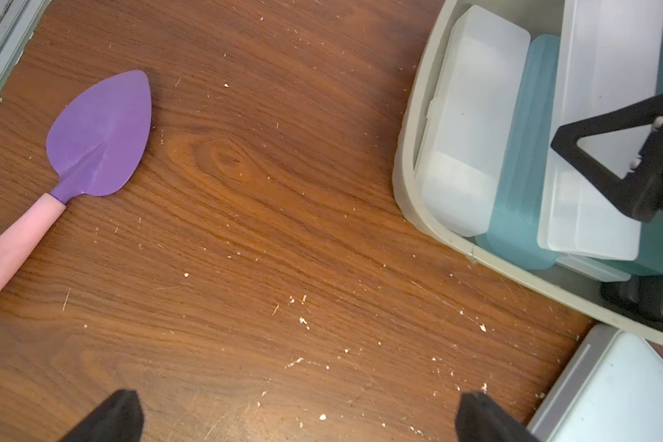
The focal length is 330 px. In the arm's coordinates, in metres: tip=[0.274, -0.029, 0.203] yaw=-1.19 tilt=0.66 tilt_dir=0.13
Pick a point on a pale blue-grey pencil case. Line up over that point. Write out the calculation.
Pale blue-grey pencil case: pixel (608, 406)
Where the gripper would land: (257, 305)
Error right in the image ≈ 0.299 m
Error up in the image ≈ -0.083 m
Image right, in the arm's axes = (cos(yaw), sin(yaw)) = (cos(-1.19), sin(-1.19)) = (0.372, -0.928)
Image up, in the arm's axes = (-sin(yaw), cos(yaw)) = (0.928, 0.372)
Move = error right * image right + error up * image up = 0.299 * (0.372, -0.928) + (-0.083) * (0.928, 0.372) = (0.034, -0.308) m
Goal = tip + move = (0.274, -0.029) + (0.034, -0.308) = (0.308, -0.337) m
Distance to move = sqrt(0.034^2 + (-0.308)^2) = 0.310 m
Lined up already (within 0.02 m)? 0.310 >= 0.02, so no
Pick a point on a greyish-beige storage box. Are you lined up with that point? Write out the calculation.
Greyish-beige storage box: pixel (404, 145)
Where the gripper would land: (257, 305)
Error right in the image ≈ 0.106 m
Error up in the image ≈ 0.115 m
Image right, in the arm's axes = (cos(yaw), sin(yaw)) = (cos(-1.19), sin(-1.19)) = (0.372, -0.928)
Image up, in the arm's axes = (-sin(yaw), cos(yaw)) = (0.928, 0.372)
Move = error right * image right + error up * image up = 0.106 * (0.372, -0.928) + 0.115 * (0.928, 0.372) = (0.146, -0.056) m
Goal = tip + move = (0.274, -0.029) + (0.146, -0.056) = (0.420, -0.085) m
Distance to move = sqrt(0.146^2 + (-0.056)^2) = 0.156 m
Lined up (within 0.02 m)? 0.156 >= 0.02, so no
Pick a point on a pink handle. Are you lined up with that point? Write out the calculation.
Pink handle: pixel (0, 260)
Where the gripper would land: (257, 305)
Error right in the image ≈ -0.183 m
Error up in the image ≈ 0.037 m
Image right, in the arm's axes = (cos(yaw), sin(yaw)) = (cos(-1.19), sin(-1.19)) = (0.372, -0.928)
Image up, in the arm's axes = (-sin(yaw), cos(yaw)) = (0.928, 0.372)
Move = error right * image right + error up * image up = -0.183 * (0.372, -0.928) + 0.037 * (0.928, 0.372) = (-0.034, 0.184) m
Goal = tip + move = (0.274, -0.029) + (-0.034, 0.184) = (0.240, 0.155) m
Distance to move = sqrt((-0.034)^2 + 0.184^2) = 0.187 m
Lined up (within 0.02 m)? 0.187 >= 0.02, so no
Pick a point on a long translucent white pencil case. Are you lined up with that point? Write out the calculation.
Long translucent white pencil case: pixel (603, 83)
Where the gripper would land: (257, 305)
Error right in the image ≈ 0.224 m
Error up in the image ≈ 0.144 m
Image right, in the arm's axes = (cos(yaw), sin(yaw)) = (cos(-1.19), sin(-1.19)) = (0.372, -0.928)
Image up, in the arm's axes = (-sin(yaw), cos(yaw)) = (0.928, 0.372)
Move = error right * image right + error up * image up = 0.224 * (0.372, -0.928) + 0.144 * (0.928, 0.372) = (0.217, -0.154) m
Goal = tip + move = (0.274, -0.029) + (0.217, -0.154) = (0.491, -0.183) m
Distance to move = sqrt(0.217^2 + (-0.154)^2) = 0.266 m
Lined up (within 0.02 m)? 0.266 >= 0.02, so no
